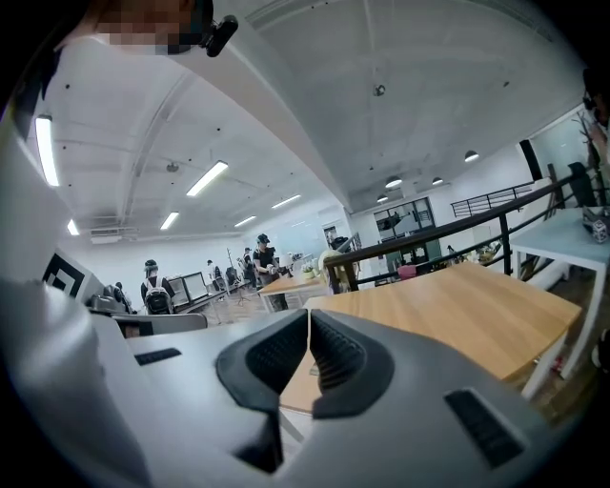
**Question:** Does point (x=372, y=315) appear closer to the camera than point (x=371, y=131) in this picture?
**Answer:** yes

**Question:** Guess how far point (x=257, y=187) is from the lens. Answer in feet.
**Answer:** 15.7

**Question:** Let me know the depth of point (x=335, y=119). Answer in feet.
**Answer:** 8.1

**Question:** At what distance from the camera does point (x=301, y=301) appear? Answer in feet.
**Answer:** 8.4

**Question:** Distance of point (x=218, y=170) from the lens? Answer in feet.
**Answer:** 6.8

